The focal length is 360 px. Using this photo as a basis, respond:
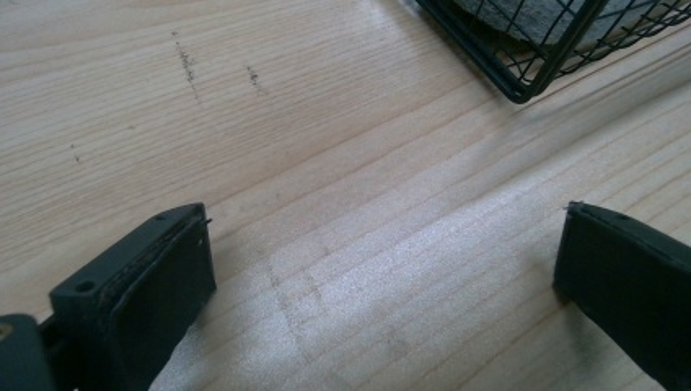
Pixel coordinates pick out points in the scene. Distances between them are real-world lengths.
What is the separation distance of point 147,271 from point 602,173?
0.127 metres

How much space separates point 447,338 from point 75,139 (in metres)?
0.132

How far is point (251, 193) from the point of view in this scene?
108mm

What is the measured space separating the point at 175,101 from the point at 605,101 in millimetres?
152

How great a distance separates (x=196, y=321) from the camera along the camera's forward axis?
9.2 cm

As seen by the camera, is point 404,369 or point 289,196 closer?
point 404,369

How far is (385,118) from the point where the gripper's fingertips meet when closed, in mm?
35

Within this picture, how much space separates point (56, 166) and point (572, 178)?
6.47 inches

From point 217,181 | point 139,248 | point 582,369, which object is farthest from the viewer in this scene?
point 217,181

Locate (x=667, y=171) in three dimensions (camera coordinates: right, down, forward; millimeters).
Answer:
(102, -8, 111)

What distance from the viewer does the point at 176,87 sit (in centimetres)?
12.8

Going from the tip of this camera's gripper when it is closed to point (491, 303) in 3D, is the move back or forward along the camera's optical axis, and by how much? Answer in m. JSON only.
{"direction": "back", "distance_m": 0.020}

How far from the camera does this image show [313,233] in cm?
10.3

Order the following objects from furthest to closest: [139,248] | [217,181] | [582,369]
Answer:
[217,181] → [582,369] → [139,248]

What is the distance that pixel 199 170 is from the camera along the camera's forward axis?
112 millimetres

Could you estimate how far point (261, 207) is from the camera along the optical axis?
106mm

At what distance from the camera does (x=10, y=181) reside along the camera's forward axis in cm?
11.0

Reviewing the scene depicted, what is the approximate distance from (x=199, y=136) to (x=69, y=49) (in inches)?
2.81

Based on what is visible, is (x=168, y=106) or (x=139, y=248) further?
(x=168, y=106)

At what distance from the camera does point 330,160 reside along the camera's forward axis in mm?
114

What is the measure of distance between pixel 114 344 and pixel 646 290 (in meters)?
0.091

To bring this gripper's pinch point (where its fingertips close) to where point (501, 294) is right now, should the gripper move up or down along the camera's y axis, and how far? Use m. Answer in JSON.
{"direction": "down", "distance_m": 0.019}

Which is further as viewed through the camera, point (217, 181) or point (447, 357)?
point (217, 181)

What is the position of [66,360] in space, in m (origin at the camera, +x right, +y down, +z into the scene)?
(-0.041, 0.024, 0.051)

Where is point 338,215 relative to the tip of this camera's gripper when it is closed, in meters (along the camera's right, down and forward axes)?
(-0.012, -0.002, -0.009)

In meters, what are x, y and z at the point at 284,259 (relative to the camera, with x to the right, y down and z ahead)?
(-0.017, 0.018, 0.099)

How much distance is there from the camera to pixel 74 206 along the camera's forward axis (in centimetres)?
10.6
